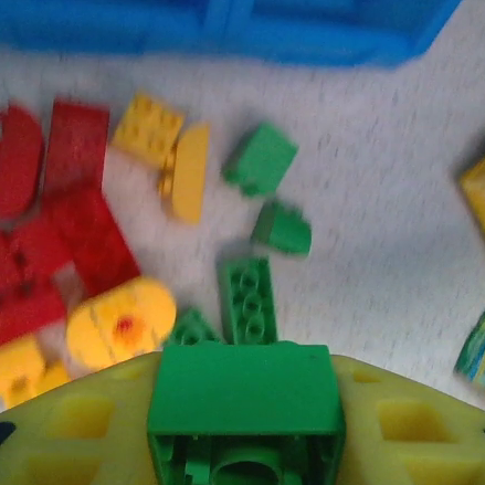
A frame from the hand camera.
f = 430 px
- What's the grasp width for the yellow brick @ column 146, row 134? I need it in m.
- 0.031 meters
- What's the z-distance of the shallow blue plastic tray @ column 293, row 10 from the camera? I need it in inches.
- 12.8 inches
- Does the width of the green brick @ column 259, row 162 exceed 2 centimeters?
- Yep
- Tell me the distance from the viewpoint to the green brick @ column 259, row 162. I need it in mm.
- 279 millimeters
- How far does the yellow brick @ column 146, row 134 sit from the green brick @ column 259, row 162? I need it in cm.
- 7.5 centimeters
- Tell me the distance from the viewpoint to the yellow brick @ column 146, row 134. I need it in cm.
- 24.6 centimeters
